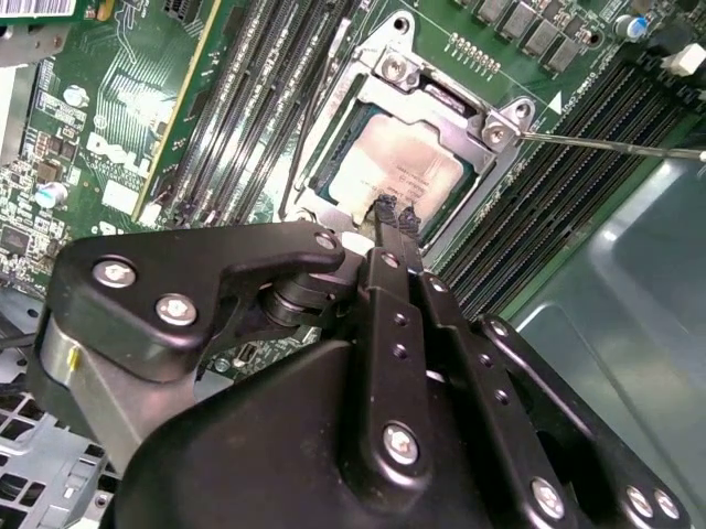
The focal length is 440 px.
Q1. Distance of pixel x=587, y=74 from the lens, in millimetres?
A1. 160 mm

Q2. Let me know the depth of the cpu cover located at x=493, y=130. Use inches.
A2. 6.5 in

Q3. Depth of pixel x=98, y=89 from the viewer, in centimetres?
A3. 16.4 cm

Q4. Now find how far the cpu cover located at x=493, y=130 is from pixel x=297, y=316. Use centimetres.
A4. 10.7 cm

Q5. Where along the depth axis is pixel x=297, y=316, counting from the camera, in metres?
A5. 0.109 m

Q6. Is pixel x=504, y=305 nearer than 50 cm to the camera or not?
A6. Yes

